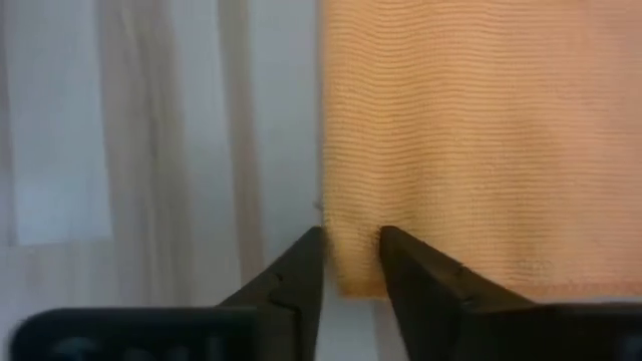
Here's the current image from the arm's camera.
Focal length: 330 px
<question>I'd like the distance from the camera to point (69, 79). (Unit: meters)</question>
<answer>around 0.107m</answer>
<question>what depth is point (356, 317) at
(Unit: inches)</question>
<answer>around 4.1in</answer>
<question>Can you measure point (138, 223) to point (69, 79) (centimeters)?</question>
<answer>around 5.3cm</answer>
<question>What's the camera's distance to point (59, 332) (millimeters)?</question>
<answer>around 34mm</answer>
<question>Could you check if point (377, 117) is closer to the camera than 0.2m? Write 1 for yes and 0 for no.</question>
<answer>1</answer>
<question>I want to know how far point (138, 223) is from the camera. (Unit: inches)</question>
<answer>around 4.2in</answer>
